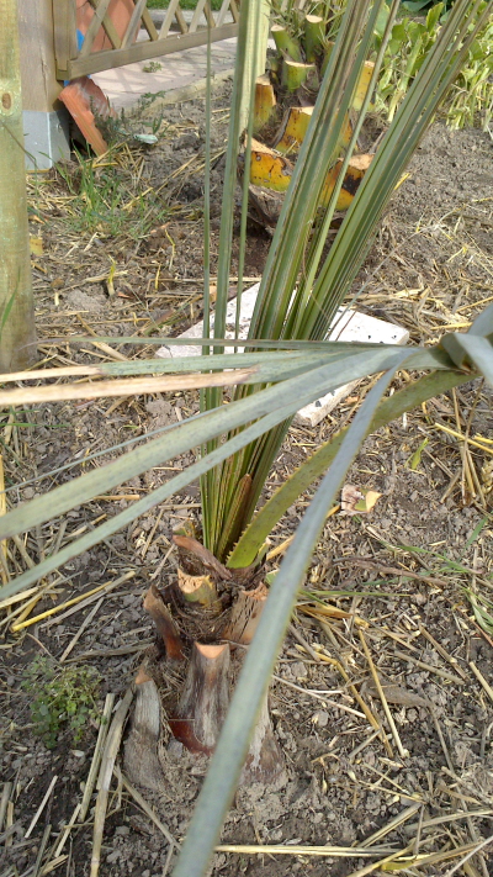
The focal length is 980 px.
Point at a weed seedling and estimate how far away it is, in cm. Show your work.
Position in the image: (61, 698)
Edge pixels: (49, 658), (74, 741)
Size in pixels = sqrt((74 - 49)^2 + (741 - 658)^2) = 87 px
True size: about 9.5 cm
Depth = focal length * true size / size in pixels = 980 * 9.5 / 87 = 107.0 cm
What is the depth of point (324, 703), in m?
1.14
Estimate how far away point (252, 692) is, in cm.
49.5
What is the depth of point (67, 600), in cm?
123.1
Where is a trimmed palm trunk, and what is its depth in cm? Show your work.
Position in the image: (207, 666)
Edge pixels: (163, 787), (202, 545)
Size in pixels = sqrt((202 - 163)^2 + (787 - 545)^2) = 245 px
True size: about 24.5 cm
Depth = focal length * true size / size in pixels = 980 * 24.5 / 245 = 98.0 cm
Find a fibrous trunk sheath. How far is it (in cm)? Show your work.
Position in the image: (203, 698)
Edge pixels: (192, 751), (213, 645)
Size in pixels = sqrt((213 - 192)^2 + (751 - 645)^2) = 108 px
True size: about 11.0 cm
Depth = focal length * true size / size in pixels = 980 * 11.0 / 108 = 99.8 cm
